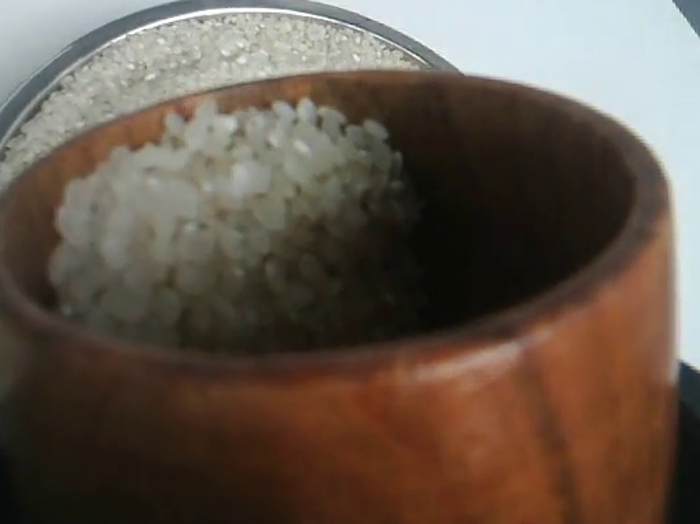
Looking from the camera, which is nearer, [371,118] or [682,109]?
[371,118]

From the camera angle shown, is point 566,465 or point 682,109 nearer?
point 566,465

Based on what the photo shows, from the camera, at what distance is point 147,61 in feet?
0.808

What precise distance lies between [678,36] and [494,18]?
0.124 metres

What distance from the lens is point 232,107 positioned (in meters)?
0.108

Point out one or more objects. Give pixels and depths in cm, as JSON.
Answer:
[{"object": "cup", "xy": [448, 427], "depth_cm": 5.7}]

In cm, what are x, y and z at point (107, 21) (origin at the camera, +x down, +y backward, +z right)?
(-10.1, -27.8, -10.2)

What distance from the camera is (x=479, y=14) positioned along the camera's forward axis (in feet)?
1.160

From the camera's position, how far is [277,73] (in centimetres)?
25.5

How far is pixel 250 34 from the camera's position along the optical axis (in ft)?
0.863

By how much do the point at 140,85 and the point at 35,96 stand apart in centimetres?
3.6

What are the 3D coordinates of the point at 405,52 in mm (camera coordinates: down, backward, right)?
(-90, -286, 24)

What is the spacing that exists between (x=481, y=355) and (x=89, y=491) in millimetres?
38

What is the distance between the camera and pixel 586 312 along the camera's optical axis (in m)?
0.061

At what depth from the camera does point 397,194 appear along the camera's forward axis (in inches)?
4.33

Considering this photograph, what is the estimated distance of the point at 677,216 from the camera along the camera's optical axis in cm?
35.4

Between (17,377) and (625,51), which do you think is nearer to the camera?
(17,377)

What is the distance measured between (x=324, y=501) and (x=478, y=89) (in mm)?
67
